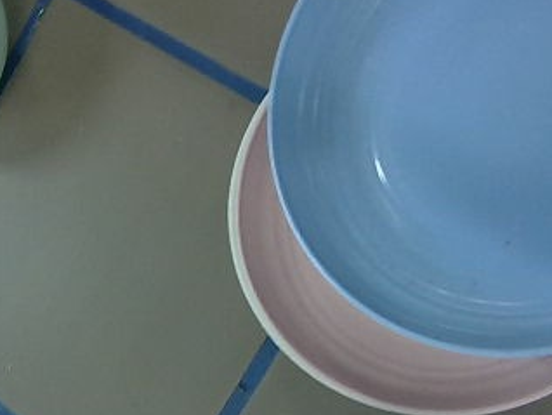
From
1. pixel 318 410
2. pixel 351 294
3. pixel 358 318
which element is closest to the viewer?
pixel 351 294

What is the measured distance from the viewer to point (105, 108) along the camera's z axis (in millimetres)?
487

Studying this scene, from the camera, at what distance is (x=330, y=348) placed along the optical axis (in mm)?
385

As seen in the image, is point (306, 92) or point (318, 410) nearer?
point (306, 92)

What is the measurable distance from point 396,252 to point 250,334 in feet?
0.364

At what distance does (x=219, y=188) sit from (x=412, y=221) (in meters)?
0.130

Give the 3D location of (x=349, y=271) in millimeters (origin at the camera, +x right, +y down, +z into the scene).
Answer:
(33, 29, 362)

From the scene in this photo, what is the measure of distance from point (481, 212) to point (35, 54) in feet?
0.979

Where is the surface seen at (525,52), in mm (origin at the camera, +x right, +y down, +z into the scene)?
(105, -65, 357)

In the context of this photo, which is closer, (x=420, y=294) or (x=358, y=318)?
(x=420, y=294)

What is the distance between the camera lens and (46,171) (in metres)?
0.493

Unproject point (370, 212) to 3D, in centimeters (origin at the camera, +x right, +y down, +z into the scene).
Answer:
(4.3, 0.3, 37.3)

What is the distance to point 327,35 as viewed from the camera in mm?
369

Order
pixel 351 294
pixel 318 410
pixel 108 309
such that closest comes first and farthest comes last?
pixel 351 294 < pixel 318 410 < pixel 108 309

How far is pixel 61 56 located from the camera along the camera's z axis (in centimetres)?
50.1

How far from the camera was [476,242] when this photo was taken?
363 mm

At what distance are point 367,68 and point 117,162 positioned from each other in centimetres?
17.5

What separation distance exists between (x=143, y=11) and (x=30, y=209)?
0.454ft

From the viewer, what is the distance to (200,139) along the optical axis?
0.467 meters

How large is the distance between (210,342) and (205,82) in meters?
0.150

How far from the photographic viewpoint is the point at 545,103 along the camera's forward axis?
1.164ft

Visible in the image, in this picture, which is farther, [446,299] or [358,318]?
[358,318]

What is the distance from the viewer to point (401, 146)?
374 millimetres
